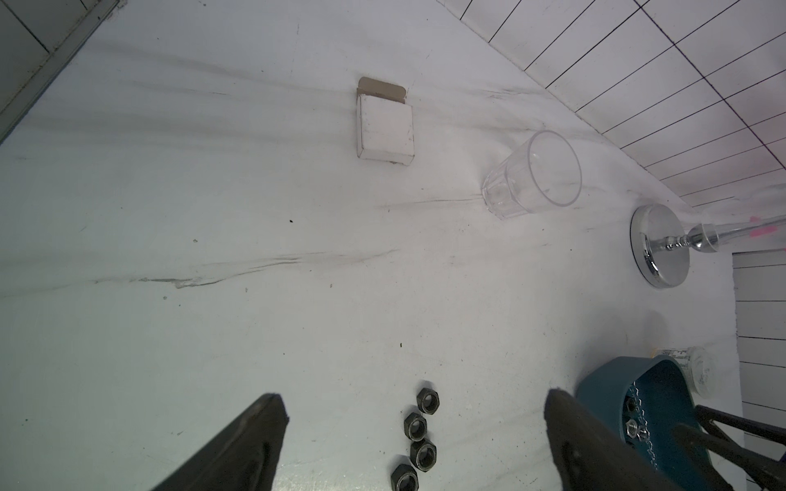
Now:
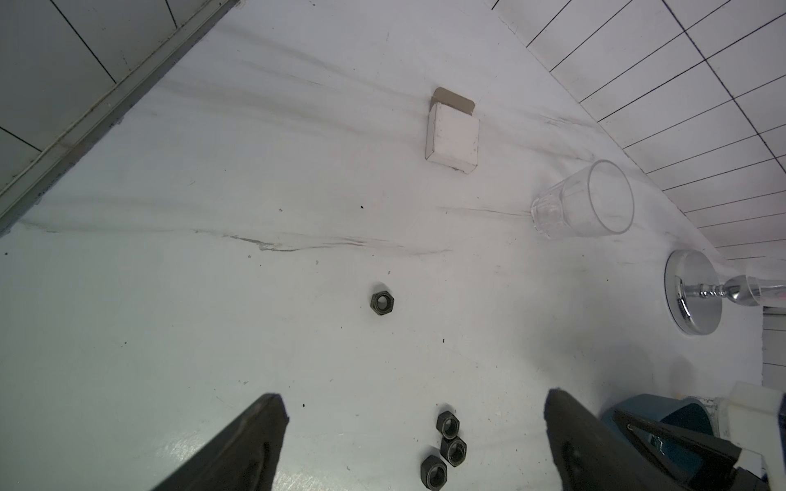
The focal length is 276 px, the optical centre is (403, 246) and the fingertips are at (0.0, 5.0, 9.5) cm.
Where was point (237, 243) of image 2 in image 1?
[148, 286]
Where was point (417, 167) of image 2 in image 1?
[350, 167]
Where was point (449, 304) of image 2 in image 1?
[403, 306]
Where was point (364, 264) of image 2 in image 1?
[302, 281]
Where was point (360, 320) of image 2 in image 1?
[304, 341]
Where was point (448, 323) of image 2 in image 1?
[404, 326]
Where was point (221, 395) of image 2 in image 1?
[152, 452]
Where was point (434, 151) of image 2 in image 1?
[364, 148]
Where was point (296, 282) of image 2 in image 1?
[225, 316]
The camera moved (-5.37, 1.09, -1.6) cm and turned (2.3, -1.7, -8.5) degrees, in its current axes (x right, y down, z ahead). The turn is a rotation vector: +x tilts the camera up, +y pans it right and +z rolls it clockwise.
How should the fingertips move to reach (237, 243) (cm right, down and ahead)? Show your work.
Match in image 1: (148, 286)
Lens distortion: small
Corrected for the turn = (148, 286) rotated by (-2.3, 1.7, 8.5) degrees = (158, 259)
Shift in x = 158 - 237 = -79 px
Pixels from centre = 158 - 403 = -245 px
Depth = (focal length * move right - pixels from centre * move ahead) / shift = (276 * (-5.37) - (-245) * (-1.6)) / (-79) = (-1482.12 - 392) / (-79) = -1874.12 / (-79) = 23.7 cm
Right of the camera = (x - centre x) * depth / focal length = (237 - 403) * 23.7 / 276 = -14.3 cm
Down from the camera = (y - centre y) * depth / focal length = (243 - 246) * 23.7 / 276 = -0.3 cm
Offset = (right, down, depth) - fingertips = (-14.3, -0.3, 23.7) - (0.0, 5.0, 9.5) = (-14.3, -5.3, 14.2) cm
Between the fingers? no
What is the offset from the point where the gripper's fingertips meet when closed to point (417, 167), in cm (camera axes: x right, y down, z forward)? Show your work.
Match in image 1: (350, 167)
Lens distortion: small
Corrected for the turn = (350, 167) rotated by (-2.3, 1.7, 8.5) degrees = (370, 173)
Shift in x = 370 - 417 = -47 px
Pixels from centre = 370 - 403 = -33 px
Depth = (focal length * move right - pixels from centre * move ahead) / shift = (276 * (-5.37) - (-33) * (-1.6)) / (-47) = (-1482.12 - 52.8) / (-47) = -1534.92 / (-47) = 32.7 cm
Right of the camera: about 1.7 cm
Down from the camera: about -8.8 cm
Offset = (right, down, depth) - fingertips = (1.7, -8.8, 32.7) - (0.0, 5.0, 9.5) = (1.7, -13.8, 23.2) cm
Between the fingers? no
